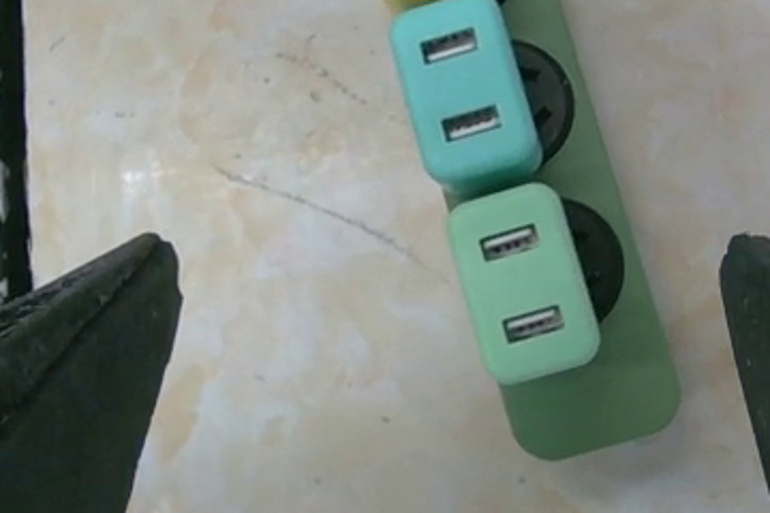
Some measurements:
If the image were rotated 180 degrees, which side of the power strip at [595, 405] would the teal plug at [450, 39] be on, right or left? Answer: right
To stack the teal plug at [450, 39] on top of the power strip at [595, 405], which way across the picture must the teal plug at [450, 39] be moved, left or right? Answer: right
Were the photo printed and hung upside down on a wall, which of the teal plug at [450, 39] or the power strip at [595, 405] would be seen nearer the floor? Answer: the teal plug
